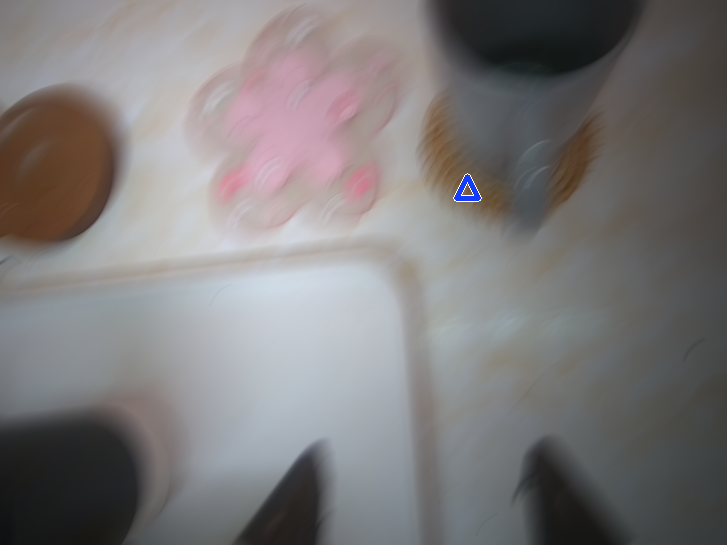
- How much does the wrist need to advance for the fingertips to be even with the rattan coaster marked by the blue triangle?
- 18.1 cm.
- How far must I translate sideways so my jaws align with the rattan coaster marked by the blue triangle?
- Right by 3.0 cm.
